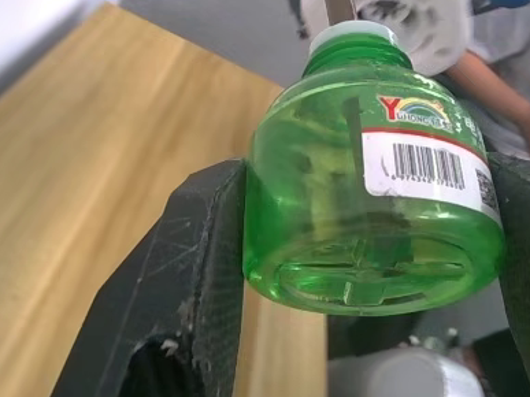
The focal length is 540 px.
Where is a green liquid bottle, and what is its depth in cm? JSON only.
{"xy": [373, 218], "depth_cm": 7.6}
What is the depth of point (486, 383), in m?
0.399
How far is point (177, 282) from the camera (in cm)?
6.3
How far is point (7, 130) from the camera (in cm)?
39.8
